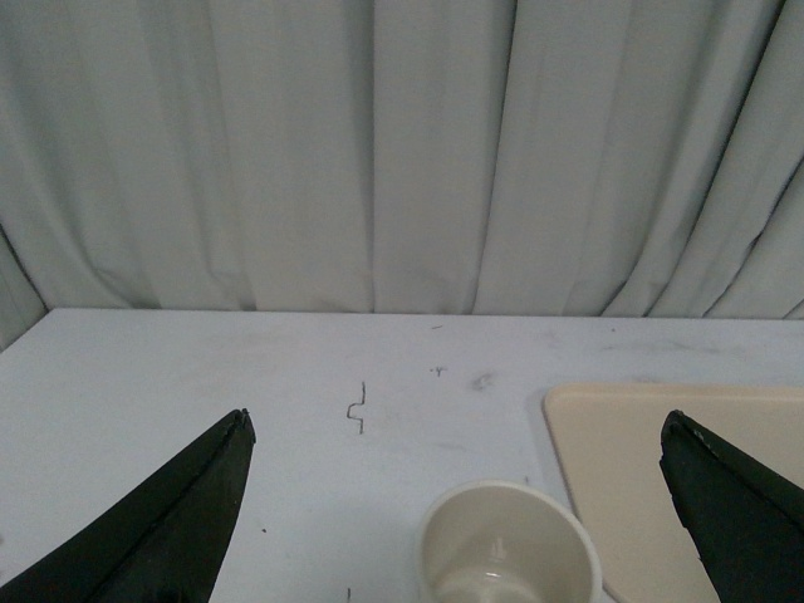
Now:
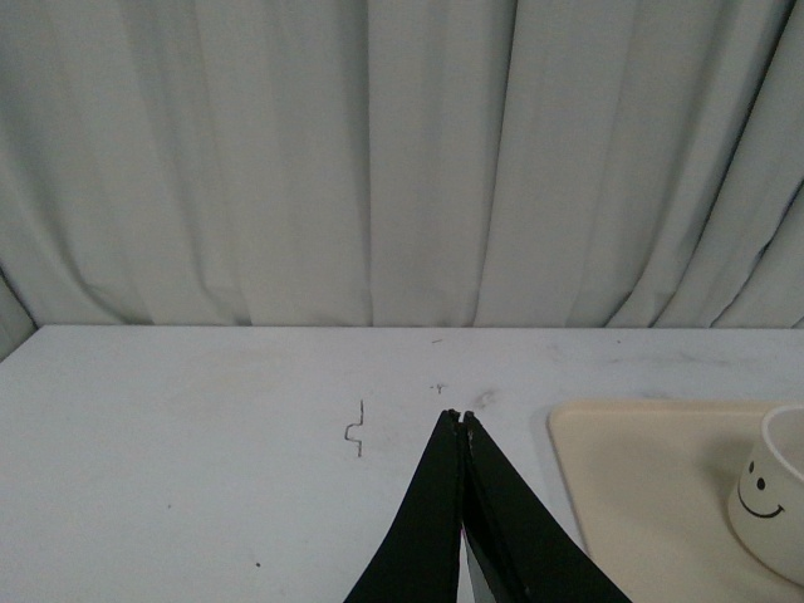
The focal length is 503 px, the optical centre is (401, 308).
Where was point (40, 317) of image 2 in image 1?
[51, 300]
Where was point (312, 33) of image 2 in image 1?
[320, 25]
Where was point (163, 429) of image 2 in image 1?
[172, 406]
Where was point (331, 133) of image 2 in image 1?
[336, 123]
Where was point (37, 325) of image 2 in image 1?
[47, 308]
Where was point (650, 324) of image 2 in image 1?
[644, 313]
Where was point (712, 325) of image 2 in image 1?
[705, 316]
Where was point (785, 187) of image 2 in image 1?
[775, 181]
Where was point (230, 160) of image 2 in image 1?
[239, 147]
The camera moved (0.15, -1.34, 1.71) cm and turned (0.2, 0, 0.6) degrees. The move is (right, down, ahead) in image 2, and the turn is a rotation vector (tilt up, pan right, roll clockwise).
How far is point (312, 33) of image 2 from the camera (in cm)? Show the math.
Match in image 1: (320, 25)
Lens distortion: small
Without the rotation = (320, 25) rotated by (-0.2, 0, -0.6) degrees = (317, 28)
Disparity in x = 317 - 312 = 5 px, too small to triangulate
Estimated depth ≈ 40.5 cm
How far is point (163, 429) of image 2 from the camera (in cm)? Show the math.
Match in image 1: (172, 406)
Lens distortion: small
Without the rotation = (172, 406) rotated by (-0.2, 0, -0.6) degrees = (173, 410)
Disparity in y = 410 - 429 = -19 px
Pixels from centre = 410 - 308 = 102 px
Depth = (focal length × move down - pixels from centre × move ahead) / disparity = (503 × (-1.34) - 102 × 1.71) / (-19) = (-674.02 - 174.42) / (-19) = -848.44 / (-19) = 44.7 cm
